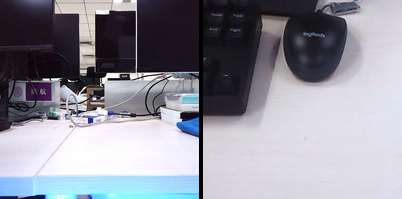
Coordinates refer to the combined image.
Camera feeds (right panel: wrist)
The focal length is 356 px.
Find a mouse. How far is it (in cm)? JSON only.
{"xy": [314, 45], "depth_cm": 32.1}
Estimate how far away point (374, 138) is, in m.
0.278
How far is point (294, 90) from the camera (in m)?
0.317
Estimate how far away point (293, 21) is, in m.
0.351
